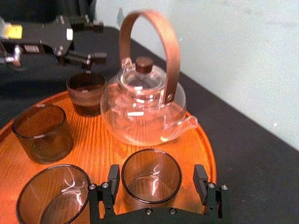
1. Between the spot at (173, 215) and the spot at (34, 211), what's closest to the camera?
The spot at (173, 215)
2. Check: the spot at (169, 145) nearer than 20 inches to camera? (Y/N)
Y
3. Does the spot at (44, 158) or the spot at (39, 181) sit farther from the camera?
The spot at (44, 158)
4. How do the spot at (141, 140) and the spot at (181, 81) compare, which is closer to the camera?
The spot at (141, 140)
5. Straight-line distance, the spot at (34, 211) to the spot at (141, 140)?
6.0 inches
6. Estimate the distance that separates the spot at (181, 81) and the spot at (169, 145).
8.4 inches
